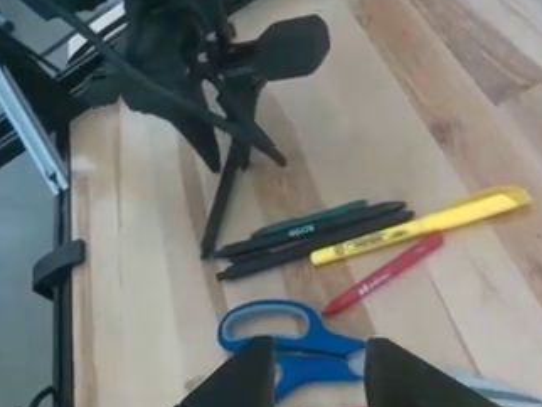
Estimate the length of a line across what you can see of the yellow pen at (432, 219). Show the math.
Physical size ≈ 13.5 cm
Edges: (312, 257), (526, 191)
Size in the image = √((526 − 312)² + (257 − 191)²) = 224 px
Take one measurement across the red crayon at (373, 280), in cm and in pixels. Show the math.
Physical size ≈ 8.9 cm
Edges: (322, 315), (442, 234)
Size in the image = √((442 − 322)² + (315 − 234)²) = 145 px
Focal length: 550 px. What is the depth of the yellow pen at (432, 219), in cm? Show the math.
Distance from the camera = focal length × physical size / size in the image = 550 × 13.5 / 224 = 33.1 cm
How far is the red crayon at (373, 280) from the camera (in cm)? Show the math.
Distance from the camera = focal length × physical size / size in the image = 550 × 8.9 / 145 = 33.8 cm
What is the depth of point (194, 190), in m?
0.466
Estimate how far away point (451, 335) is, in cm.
30.6
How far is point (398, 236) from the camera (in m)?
0.344
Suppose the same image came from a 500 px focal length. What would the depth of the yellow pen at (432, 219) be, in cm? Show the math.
Distance from the camera = focal length × physical size / size in the image = 500 × 13.5 / 224 = 30.1 cm
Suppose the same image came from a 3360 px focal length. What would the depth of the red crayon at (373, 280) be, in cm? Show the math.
Distance from the camera = focal length × physical size / size in the image = 3360 × 8.9 / 145 = 206.2 cm
